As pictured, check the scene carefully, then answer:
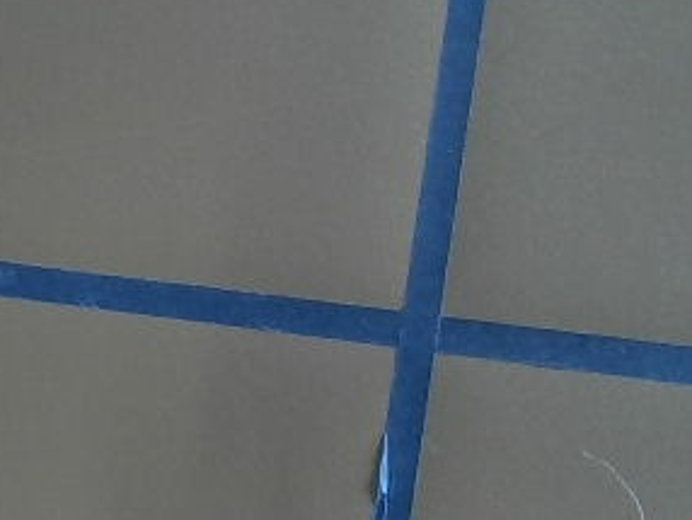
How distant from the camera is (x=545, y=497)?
0.292 m

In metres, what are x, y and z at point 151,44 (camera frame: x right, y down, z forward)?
(-0.057, -0.062, 0.328)

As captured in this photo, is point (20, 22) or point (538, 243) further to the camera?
point (20, 22)

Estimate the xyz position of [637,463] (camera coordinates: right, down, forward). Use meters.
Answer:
(0.075, 0.053, 0.292)

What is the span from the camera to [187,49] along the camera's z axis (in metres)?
0.327

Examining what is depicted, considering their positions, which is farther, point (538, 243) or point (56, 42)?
point (56, 42)

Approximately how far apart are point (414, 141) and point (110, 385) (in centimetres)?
10.9

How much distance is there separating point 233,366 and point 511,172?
0.092 meters

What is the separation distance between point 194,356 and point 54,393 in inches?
1.63

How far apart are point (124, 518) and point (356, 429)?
0.225ft

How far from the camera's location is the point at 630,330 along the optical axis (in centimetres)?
29.9

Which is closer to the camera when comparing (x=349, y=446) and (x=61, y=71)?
(x=349, y=446)

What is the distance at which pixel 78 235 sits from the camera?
318 millimetres

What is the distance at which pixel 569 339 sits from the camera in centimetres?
30.0

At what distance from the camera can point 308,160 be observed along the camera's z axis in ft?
1.038

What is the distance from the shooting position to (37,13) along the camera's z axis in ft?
1.095

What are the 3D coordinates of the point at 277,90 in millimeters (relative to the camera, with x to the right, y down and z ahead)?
(-20, -48, 322)

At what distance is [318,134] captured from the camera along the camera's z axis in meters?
0.318

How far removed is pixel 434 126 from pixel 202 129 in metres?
0.066

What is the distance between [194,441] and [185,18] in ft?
0.403

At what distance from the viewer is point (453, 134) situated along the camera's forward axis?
31.4 cm
